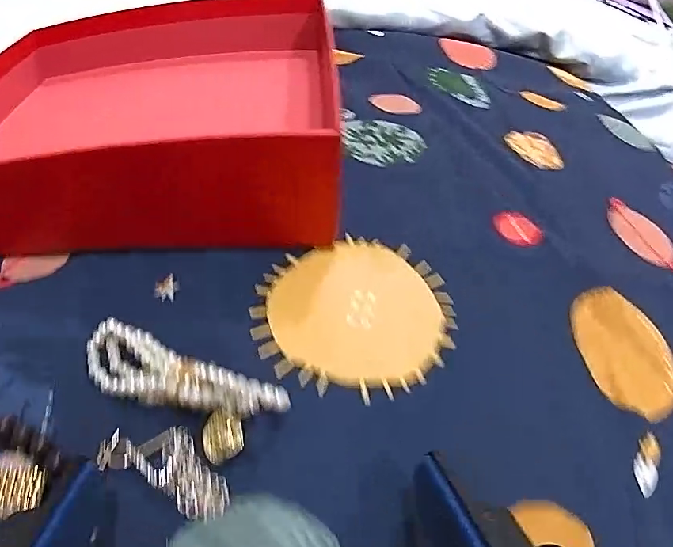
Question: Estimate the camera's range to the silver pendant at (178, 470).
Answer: 5.0 in

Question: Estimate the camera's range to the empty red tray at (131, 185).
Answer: 6.4 in

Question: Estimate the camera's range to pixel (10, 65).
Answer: 11.5 in

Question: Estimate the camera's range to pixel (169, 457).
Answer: 5.1 in

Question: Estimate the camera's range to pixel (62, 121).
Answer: 11.0 in

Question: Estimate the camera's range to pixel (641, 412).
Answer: 5.8 in

